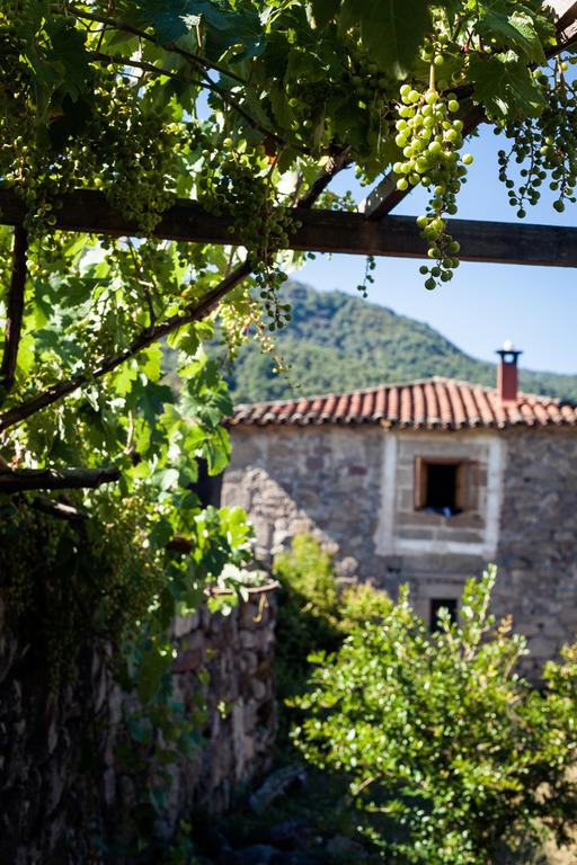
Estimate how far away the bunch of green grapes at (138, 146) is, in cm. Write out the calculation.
Edge pixels: (131, 87), (131, 218)
Physical span ≈ 22.8 cm
Span in pixels = 218 − 87 = 131 px
Focal length ≈ 810 px
Depth = focal length × physical span / span in pixels = 810 × 22.8 / 131 = 141.0 cm
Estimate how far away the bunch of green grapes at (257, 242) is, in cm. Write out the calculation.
Edge pixels: (225, 163), (209, 312)
Physical span ≈ 25.7 cm
Span in pixels = √((225 − 209)² + (312 − 163)²) = 150 px
Depth = focal length × physical span / span in pixels = 810 × 25.7 / 150 = 138.8 cm
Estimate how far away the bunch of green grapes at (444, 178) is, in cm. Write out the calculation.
Edge pixels: (442, 96), (425, 288)
Physical span ≈ 24.0 cm
Span in pixels = √((442 − 425)² + (288 − 96)²) = 193 px
Depth = focal length × physical span / span in pixels = 810 × 24.0 / 193 = 100.7 cm
